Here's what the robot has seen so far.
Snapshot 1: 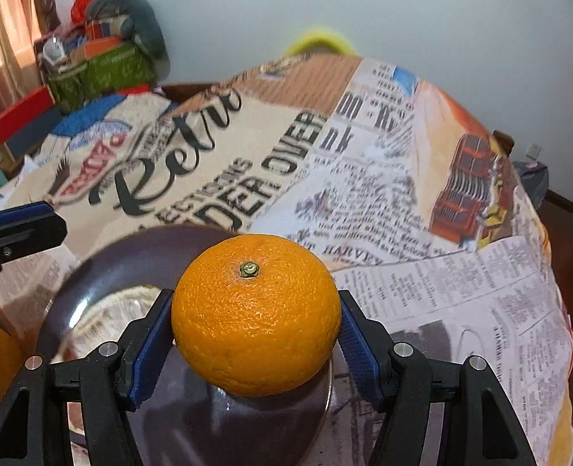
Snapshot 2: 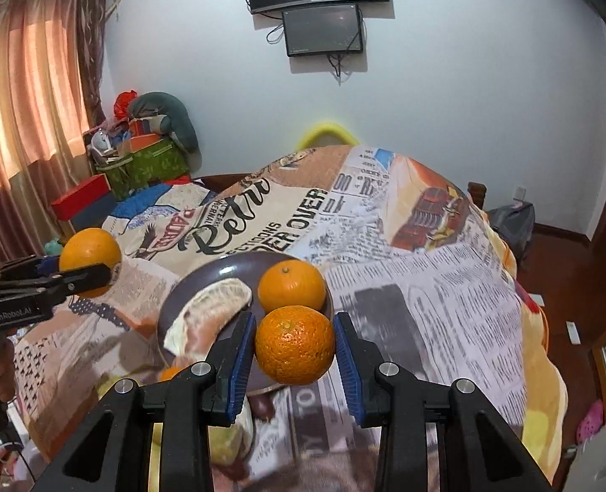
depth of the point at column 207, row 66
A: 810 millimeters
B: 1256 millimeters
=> B
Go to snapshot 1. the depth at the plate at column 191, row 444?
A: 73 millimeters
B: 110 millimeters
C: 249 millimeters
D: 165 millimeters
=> B
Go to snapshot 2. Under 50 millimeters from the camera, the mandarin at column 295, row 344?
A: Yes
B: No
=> B
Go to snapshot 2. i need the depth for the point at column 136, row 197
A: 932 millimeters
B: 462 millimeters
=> A
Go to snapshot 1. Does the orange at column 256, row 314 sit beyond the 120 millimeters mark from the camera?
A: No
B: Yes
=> A
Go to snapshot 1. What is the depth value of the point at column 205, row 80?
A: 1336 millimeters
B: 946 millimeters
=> A
